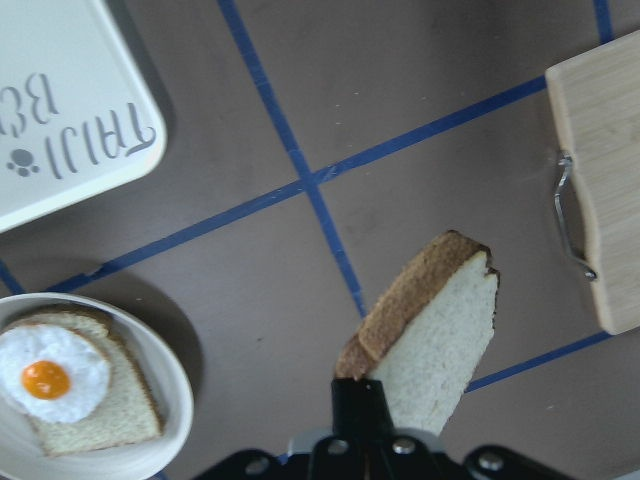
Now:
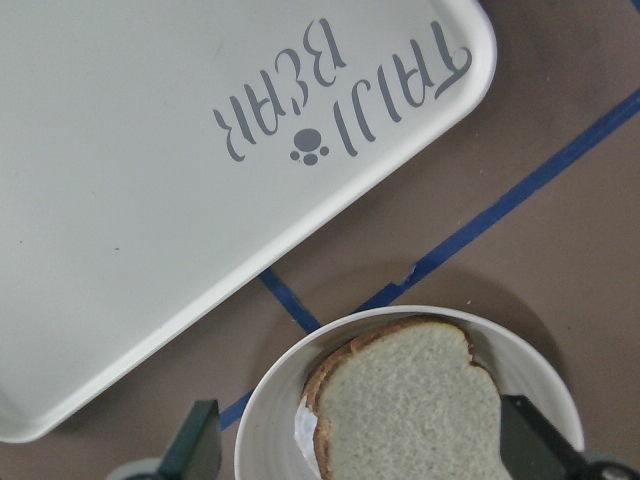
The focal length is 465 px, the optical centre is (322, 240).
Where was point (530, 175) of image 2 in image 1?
[192, 226]
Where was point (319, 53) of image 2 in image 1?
[37, 98]
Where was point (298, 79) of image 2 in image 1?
[18, 112]
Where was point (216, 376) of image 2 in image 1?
out of view
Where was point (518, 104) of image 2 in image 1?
[189, 176]
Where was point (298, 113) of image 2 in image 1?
[16, 136]
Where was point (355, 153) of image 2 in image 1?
[60, 177]
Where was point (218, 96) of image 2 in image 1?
out of view
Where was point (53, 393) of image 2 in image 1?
out of view
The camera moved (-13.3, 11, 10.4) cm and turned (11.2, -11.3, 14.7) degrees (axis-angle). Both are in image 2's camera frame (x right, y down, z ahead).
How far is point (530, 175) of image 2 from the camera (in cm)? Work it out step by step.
Same point in image 1: (192, 226)
Lens distortion: small
With the camera's turn undone = (192, 226) rotated by (-11.2, 11.3, -14.7) degrees = (297, 337)
Shift in x = 297 - 530 = -233 px
Pixels from centre = 297 - 322 = -25 px
Depth = (focal length * move right - pixels from centre * move ahead) / shift = (465 * (-13.3) - (-25) * 10.4) / (-233) = (-6184.5 - (-260)) / (-233) = -5924.5 / (-233) = 25.4 cm
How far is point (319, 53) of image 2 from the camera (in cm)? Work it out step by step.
Same point in image 1: (37, 98)
Lens distortion: small
With the camera's turn undone = (37, 98) rotated by (-11.2, 11.3, -14.7) degrees = (143, 257)
Shift in y = 257 - 53 = 204 px
Pixels from centre = 257 - 240 = 17 px
Depth = (focal length * move down - pixels from centre * move ahead) / shift = (465 * 11 - 17 * 10.4) / 204 = (5115 - 176.8) / 204 = 4938.2 / 204 = 24.2 cm
